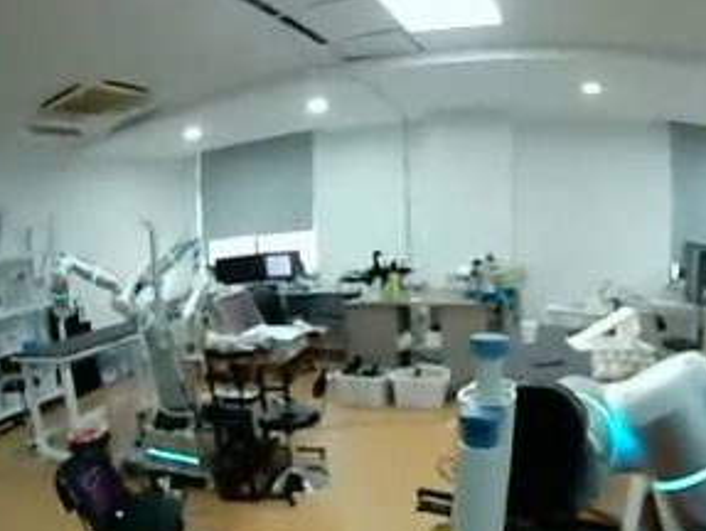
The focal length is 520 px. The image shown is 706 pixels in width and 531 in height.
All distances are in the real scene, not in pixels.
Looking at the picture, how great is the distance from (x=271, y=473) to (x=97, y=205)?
3899 millimetres

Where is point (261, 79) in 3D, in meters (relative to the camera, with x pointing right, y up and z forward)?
(-0.736, 1.542, 4.034)

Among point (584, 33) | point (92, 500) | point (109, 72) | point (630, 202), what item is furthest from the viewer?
point (630, 202)

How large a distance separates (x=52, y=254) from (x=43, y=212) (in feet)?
1.42

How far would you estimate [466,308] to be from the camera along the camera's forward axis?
3.78 metres

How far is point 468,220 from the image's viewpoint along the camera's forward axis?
511.4 centimetres

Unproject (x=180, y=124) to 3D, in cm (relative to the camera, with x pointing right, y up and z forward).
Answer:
(-164.7, 145.1, 479.7)

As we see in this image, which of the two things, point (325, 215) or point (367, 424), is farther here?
point (325, 215)

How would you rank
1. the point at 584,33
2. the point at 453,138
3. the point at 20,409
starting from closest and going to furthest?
the point at 584,33, the point at 20,409, the point at 453,138

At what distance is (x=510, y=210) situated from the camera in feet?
16.34

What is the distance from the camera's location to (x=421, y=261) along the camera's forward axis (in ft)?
17.38

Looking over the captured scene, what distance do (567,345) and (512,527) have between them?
204.4 centimetres

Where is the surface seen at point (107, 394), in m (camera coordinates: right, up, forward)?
(-2.322, -1.069, 4.415)

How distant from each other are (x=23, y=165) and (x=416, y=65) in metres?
3.62

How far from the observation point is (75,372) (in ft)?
14.90

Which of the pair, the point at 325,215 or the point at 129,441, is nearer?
the point at 129,441

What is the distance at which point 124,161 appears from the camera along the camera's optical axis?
5.50m

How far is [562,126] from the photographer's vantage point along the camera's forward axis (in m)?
4.79

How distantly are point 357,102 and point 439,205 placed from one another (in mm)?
1337

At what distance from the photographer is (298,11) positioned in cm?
285.8

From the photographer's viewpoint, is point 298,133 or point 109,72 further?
point 298,133

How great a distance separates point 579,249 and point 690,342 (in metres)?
1.40

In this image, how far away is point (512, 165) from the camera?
4964 mm
